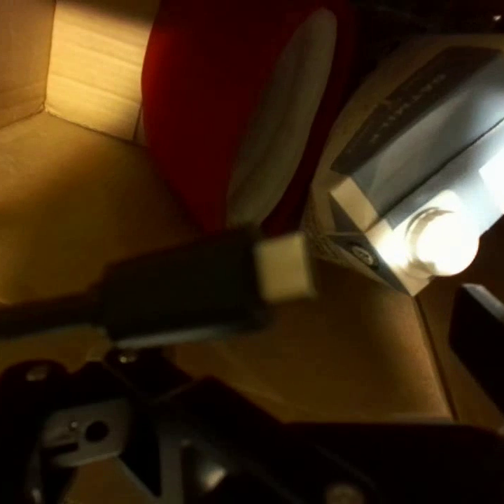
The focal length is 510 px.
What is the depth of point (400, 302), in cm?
31.7
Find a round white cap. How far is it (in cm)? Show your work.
Pixel: (443, 235)
Opposite edges: (406, 239), (478, 245)
Span in the image = √((478 − 406)² + (245 − 239)²) = 72 px
True span ≈ 2.7 cm
Depth = focal length × true span ÷ span in the image = 510 × 2.7 ÷ 72 = 19.1 cm
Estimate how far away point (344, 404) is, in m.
0.223
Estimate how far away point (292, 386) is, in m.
0.225
